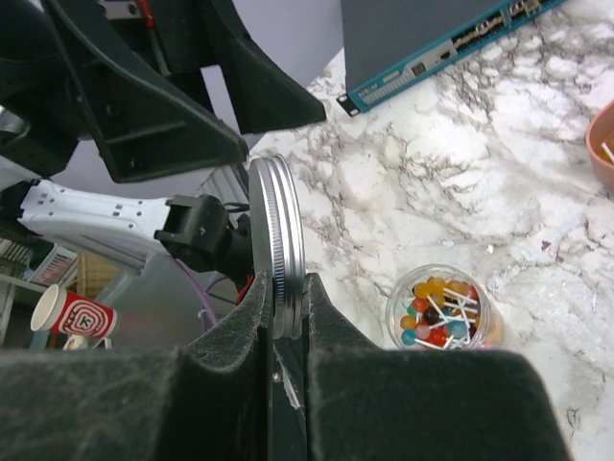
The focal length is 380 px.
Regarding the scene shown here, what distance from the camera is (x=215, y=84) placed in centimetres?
72.1

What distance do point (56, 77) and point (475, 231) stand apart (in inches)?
14.60

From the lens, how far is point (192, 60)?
0.250m

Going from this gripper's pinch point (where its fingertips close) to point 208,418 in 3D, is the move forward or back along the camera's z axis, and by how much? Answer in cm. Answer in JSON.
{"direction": "back", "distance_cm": 10.1}

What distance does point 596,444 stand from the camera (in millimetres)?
253

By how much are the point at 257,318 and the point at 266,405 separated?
0.075ft

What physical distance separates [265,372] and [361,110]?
1.739 feet

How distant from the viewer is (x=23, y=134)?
28.0 cm

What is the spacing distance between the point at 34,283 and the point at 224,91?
2180 mm

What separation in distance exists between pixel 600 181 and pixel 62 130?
1.468 ft

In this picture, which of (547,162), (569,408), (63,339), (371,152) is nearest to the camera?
(569,408)

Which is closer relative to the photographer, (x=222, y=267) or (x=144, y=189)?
(x=222, y=267)

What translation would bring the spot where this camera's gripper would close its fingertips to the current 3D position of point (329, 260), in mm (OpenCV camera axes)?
(31, 16, 331)

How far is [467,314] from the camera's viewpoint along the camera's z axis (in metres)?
0.302

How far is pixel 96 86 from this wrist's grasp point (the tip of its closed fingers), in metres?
0.147

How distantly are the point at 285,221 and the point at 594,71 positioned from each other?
400mm

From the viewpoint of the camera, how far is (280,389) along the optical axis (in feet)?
1.437

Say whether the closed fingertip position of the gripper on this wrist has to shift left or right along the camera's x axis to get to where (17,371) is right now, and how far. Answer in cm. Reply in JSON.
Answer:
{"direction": "left", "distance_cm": 2.0}

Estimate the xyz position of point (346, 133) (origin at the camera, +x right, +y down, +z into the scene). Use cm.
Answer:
(5.6, -15.2, 57.1)

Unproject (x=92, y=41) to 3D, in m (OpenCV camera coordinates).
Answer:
(-0.103, -0.090, 0.175)

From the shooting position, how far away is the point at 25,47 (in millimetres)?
228

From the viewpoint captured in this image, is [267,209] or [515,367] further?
[267,209]

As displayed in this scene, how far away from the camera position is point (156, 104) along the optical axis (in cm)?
18.8

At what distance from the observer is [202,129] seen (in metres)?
0.183

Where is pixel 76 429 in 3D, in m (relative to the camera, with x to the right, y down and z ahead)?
(-0.019, 0.016, 0.030)

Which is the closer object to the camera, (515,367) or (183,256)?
(515,367)

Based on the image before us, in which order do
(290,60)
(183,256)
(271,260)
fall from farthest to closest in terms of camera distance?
(290,60), (183,256), (271,260)
